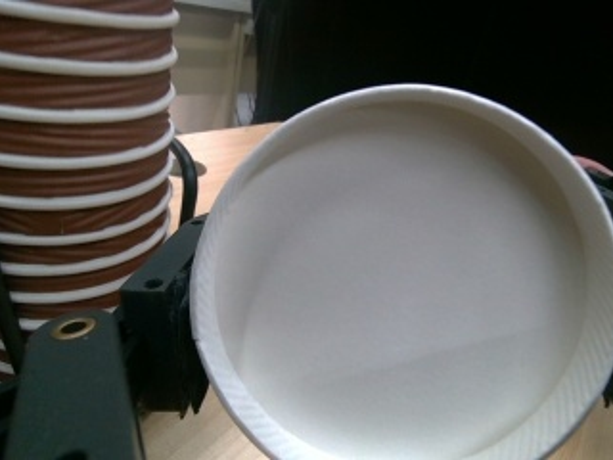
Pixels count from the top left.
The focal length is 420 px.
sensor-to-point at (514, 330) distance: 8 cm.
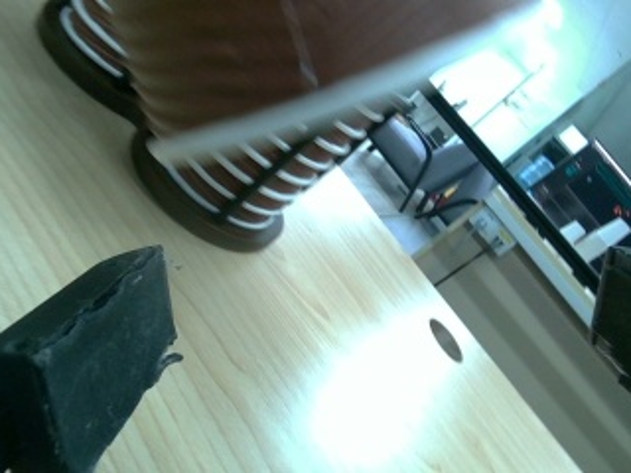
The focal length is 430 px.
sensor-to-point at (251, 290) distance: 24 cm.
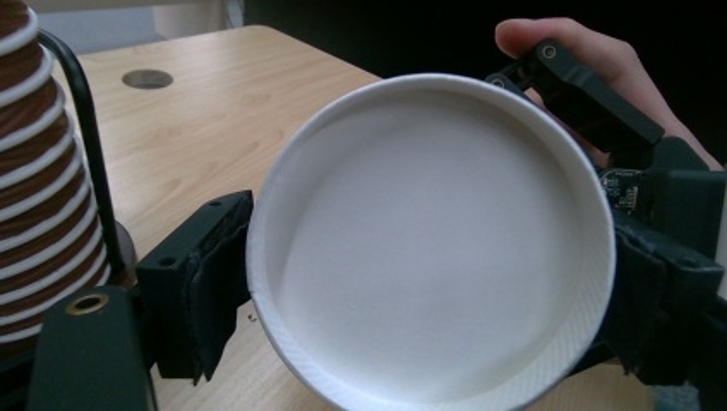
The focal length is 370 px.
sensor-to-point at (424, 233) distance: 8 cm.
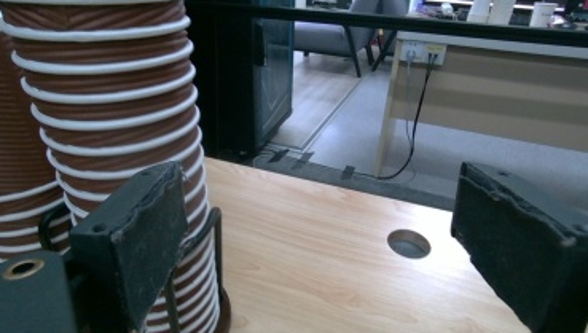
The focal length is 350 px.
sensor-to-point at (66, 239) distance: 26 cm.
